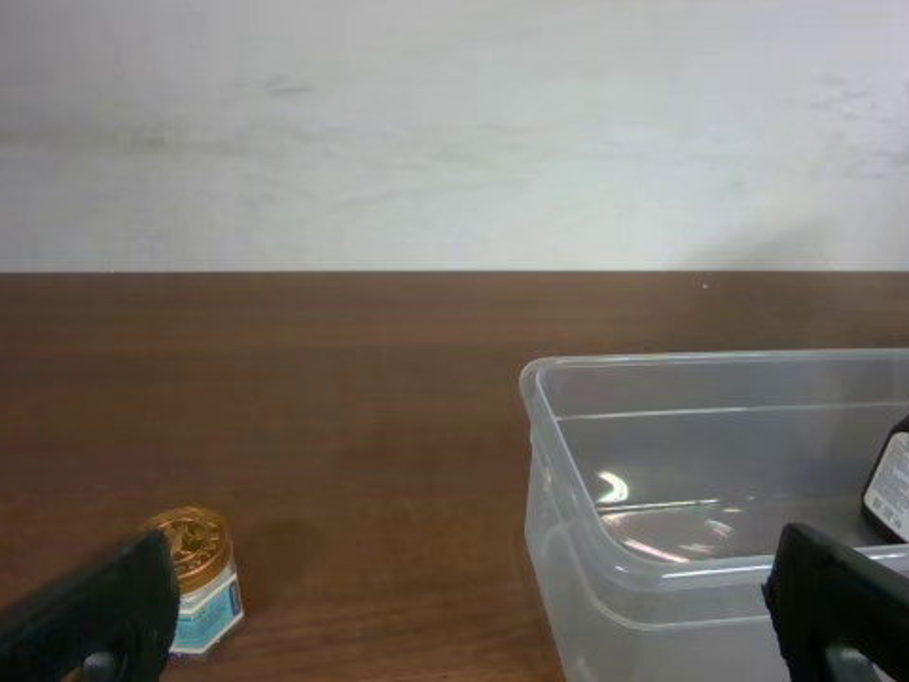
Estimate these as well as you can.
The arm's lateral step to align the jaws with the container @ 701,448 is 12cm to the right.
In this image, the small gold-lidded jar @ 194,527 sits on the gripper's left.
In this image, the depth of the container @ 701,448 is roughly 33cm.
The along-axis distance from the fingertips to the small gold-lidded jar works out to 12cm.
